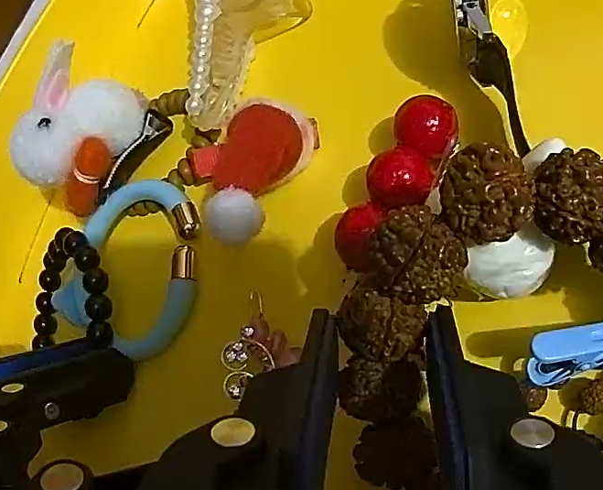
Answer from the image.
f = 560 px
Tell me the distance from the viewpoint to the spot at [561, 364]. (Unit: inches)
4.4 inches
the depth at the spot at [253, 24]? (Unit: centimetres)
21.0 centimetres
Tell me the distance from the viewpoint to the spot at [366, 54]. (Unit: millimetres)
198 millimetres
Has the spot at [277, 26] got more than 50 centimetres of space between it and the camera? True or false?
false
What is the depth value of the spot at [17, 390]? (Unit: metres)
0.144 metres
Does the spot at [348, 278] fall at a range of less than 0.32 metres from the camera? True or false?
true
